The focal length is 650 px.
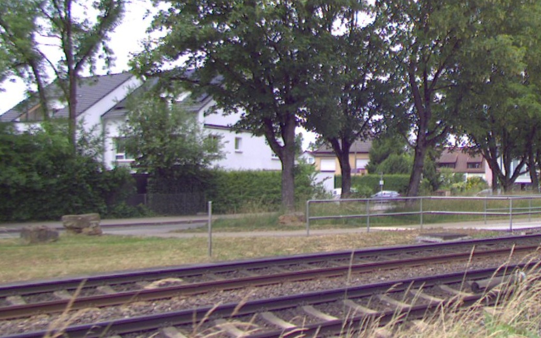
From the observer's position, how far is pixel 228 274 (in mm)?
11832

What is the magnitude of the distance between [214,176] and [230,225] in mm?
19854

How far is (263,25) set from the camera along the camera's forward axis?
63.8 ft

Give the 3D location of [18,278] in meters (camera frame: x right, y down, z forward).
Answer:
(-4.41, 1.87, 12.33)

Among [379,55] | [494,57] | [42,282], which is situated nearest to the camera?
[42,282]

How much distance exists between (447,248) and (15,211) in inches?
880

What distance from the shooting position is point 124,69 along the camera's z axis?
21648mm

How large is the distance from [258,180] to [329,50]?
74.1ft

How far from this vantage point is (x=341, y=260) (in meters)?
13.3

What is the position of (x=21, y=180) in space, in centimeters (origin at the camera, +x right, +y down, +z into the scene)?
(-1078, 49, 3037)

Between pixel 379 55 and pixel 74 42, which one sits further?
pixel 74 42

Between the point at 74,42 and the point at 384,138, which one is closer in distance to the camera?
the point at 384,138

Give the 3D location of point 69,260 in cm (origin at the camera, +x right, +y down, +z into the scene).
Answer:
(-410, 182, 1420)

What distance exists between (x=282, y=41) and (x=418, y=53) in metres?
7.16

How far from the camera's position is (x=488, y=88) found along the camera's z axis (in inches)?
981

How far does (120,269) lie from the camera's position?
13016mm

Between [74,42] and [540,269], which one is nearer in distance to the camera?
[540,269]

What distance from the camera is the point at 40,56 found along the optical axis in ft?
127

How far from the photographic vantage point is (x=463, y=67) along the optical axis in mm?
27943

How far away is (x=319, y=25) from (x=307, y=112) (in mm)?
3171

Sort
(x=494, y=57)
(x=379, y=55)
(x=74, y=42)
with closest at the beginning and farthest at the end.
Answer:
(x=494, y=57), (x=379, y=55), (x=74, y=42)

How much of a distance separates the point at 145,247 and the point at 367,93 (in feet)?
39.4

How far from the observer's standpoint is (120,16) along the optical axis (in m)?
42.6
